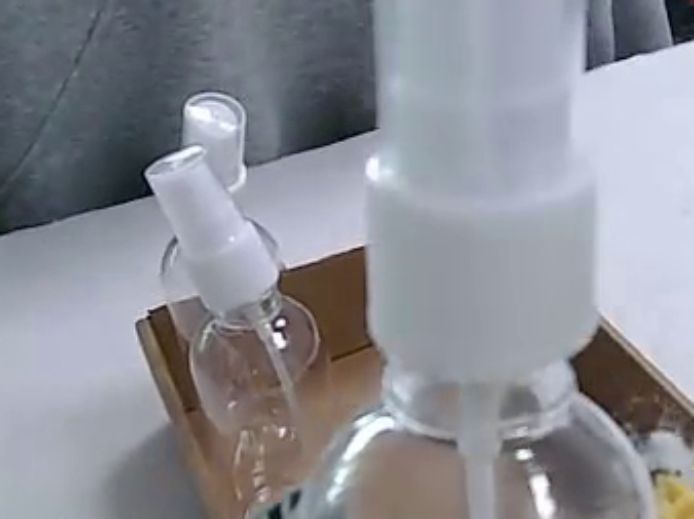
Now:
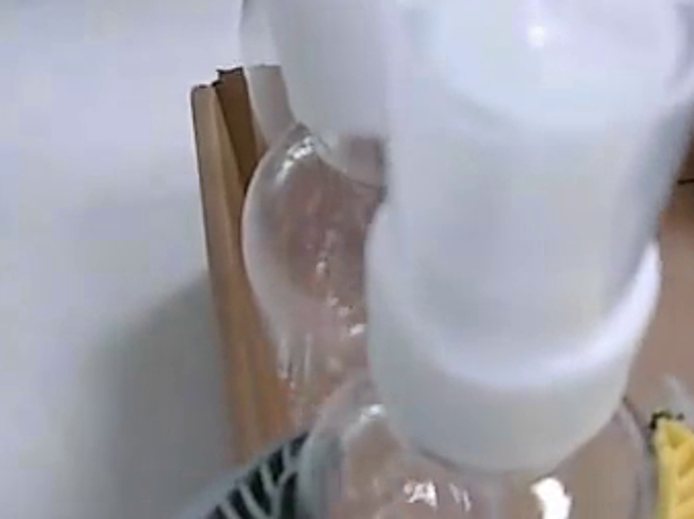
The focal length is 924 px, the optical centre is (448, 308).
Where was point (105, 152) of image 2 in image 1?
[74, 386]
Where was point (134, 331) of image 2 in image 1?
[115, 480]
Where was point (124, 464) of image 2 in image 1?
out of view
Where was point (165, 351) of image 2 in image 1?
[136, 486]
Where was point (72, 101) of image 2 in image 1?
[46, 361]
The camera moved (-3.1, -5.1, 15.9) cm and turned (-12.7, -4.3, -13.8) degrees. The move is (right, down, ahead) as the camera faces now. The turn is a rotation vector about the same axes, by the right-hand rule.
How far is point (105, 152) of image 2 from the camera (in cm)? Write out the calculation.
Match in image 1: (74, 386)
Lens distortion: small
With the camera's turn undone = (74, 386) rotated by (12.7, 4.3, 13.8) degrees = (164, 100)
Shift in x = 164 - 105 = 59 px
Pixels from centre = 164 - 448 = -284 px
Depth = (focal length · move right - pixels from centre · move ahead) / shift = (924 · (-3.1) - (-284) · 15.9) / 59 = (-2864.4 - (-4515.6)) / 59 = 1651.2 / 59 = 28.0 cm
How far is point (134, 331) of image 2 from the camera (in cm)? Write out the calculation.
Match in image 1: (115, 480)
Lens distortion: small
With the camera's turn undone = (115, 480) rotated by (12.7, 4.3, 13.8) degrees = (187, 200)
Shift in y = 200 - 331 = -131 px
Pixels from centre = 200 - 308 = -108 px
Depth = (focal length · move down - pixels from centre · move ahead) / shift = (924 · (-5.1) - (-108) · 15.9) / (-131) = (-4712.4 - (-1717.2)) / (-131) = -2995.2 / (-131) = 22.9 cm
